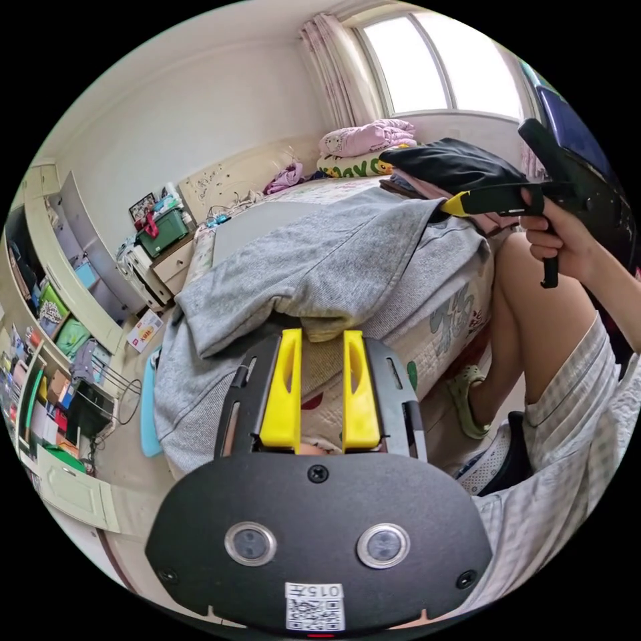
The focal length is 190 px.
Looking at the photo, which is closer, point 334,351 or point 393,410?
point 393,410

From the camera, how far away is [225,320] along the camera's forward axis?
0.719 ft

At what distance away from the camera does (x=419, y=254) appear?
26.1cm

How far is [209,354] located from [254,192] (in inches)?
84.19

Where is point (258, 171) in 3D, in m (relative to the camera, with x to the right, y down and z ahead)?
(-0.819, -1.934, 1.791)

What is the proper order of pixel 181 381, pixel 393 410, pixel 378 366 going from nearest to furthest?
1. pixel 393 410
2. pixel 378 366
3. pixel 181 381

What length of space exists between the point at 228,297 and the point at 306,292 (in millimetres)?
150

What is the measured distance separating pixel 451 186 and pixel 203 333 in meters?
0.633

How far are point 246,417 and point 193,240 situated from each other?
6.701 ft

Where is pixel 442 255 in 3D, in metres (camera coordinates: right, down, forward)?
(0.200, -0.119, 0.264)

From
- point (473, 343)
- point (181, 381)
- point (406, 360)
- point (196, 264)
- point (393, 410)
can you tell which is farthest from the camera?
point (196, 264)

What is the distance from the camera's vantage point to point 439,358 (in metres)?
0.302

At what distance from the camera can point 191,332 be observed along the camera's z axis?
268 millimetres

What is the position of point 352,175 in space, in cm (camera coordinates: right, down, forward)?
(26.7, -135.8, 135.3)

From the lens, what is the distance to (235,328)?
203mm

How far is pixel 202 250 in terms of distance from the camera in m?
0.931

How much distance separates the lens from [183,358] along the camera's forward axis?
0.232 m

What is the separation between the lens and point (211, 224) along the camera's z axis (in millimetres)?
1479

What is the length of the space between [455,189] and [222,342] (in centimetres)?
59.9

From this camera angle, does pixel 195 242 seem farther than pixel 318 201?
Yes

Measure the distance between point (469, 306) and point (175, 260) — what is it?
224.5 cm

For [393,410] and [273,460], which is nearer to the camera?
[273,460]

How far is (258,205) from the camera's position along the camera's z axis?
145.3 cm
